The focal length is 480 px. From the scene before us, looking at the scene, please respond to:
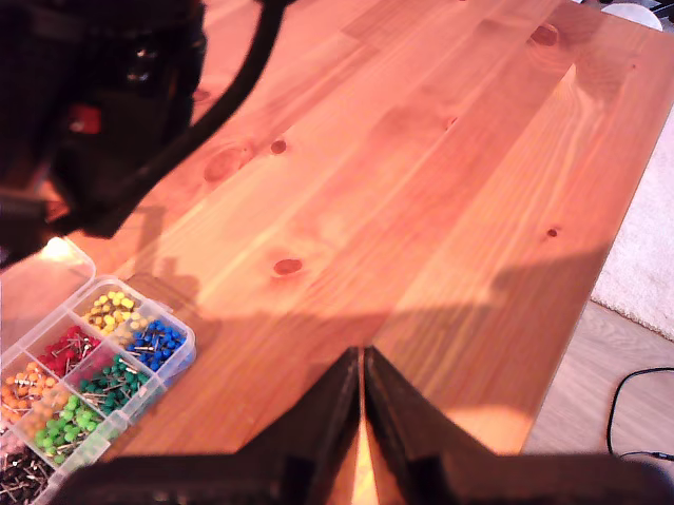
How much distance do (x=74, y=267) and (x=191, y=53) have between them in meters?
0.171

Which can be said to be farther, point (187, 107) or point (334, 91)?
point (334, 91)

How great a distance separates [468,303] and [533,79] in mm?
233

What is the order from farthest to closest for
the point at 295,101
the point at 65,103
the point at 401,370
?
the point at 295,101 → the point at 401,370 → the point at 65,103

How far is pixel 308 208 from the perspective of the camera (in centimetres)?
30.3

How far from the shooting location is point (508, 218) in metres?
0.305

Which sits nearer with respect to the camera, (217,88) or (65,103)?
(65,103)

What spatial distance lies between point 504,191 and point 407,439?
0.876ft

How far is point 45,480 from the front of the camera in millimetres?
198

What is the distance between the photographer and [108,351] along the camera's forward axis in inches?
9.02

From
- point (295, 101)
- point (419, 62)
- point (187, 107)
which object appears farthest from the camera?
point (419, 62)

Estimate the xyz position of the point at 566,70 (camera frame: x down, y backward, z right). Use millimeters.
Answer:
(-155, -407, 196)

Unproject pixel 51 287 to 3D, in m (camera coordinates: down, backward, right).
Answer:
(0.019, -0.260, -0.154)

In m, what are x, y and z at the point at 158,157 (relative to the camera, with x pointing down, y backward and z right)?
(-0.025, -0.130, -0.048)

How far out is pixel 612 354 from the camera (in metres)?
1.053

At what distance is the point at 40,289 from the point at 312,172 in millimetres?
172

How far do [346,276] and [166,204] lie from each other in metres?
0.123

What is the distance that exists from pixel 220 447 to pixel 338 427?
14.5 cm

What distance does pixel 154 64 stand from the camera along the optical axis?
0.128 m

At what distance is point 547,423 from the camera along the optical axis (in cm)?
96.0

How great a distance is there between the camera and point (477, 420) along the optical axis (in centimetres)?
22.7

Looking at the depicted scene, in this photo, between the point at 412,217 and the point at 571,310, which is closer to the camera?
the point at 571,310

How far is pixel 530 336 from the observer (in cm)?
25.5
